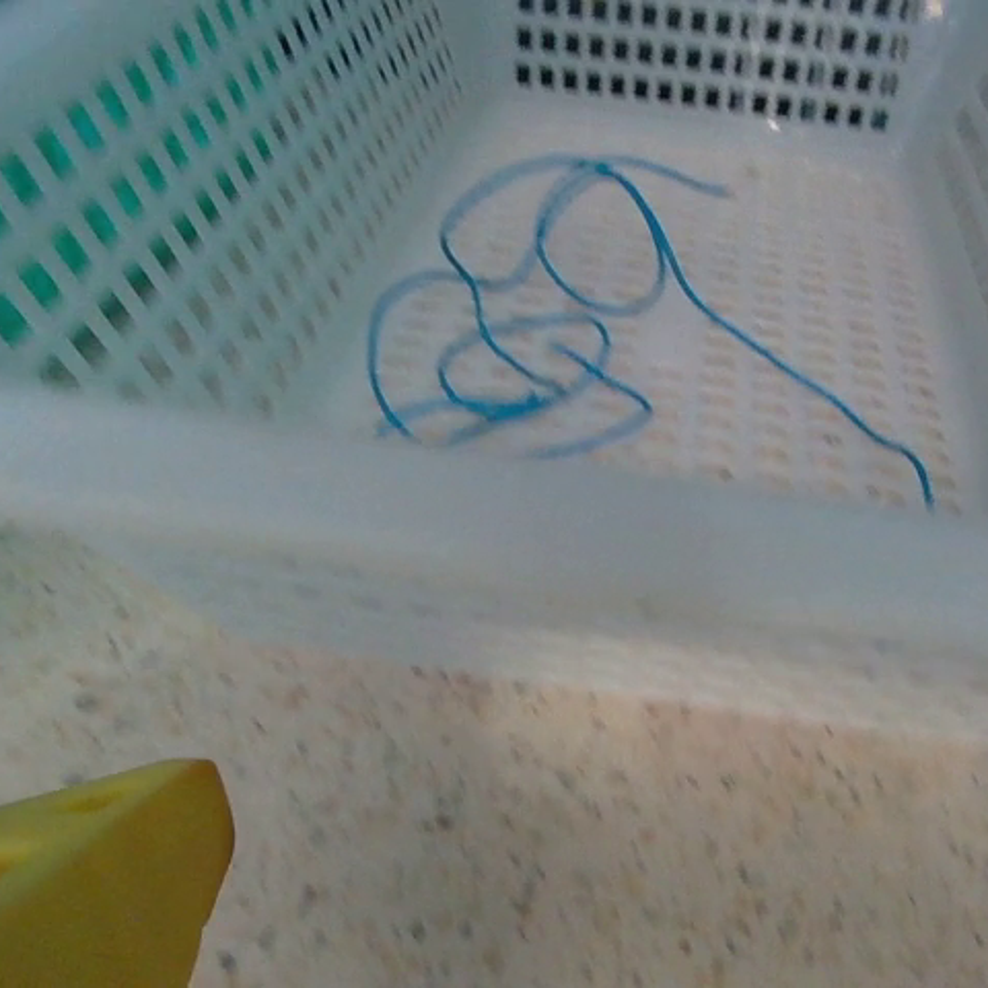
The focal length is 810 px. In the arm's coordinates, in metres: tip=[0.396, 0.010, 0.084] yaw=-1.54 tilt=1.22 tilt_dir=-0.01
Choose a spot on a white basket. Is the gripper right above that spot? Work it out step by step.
White basket: pixel (569, 546)
Where the gripper would land: (591, 967)
Error right in the picture: about -0.009 m
Error up in the picture: about 0.011 m
Picture right, in the arm's axes = (cos(yaw), sin(yaw)) = (cos(-1.54), sin(-1.54)) = (0.031, -1.000)
Picture up, in the arm's axes = (-sin(yaw), cos(yaw)) = (1.000, 0.031)
Move = error right * picture right + error up * picture up = -0.009 * (0.031, -1.000) + 0.011 * (1.000, 0.031) = (0.011, 0.009) m
Target = tip + move = (0.396, 0.010) + (0.011, 0.009) = (0.407, 0.019) m
Length of the move = sqrt(0.011^2 + 0.009^2) = 0.014 m
Lined up (within 0.02 m)? 0.014 < 0.02, so yes
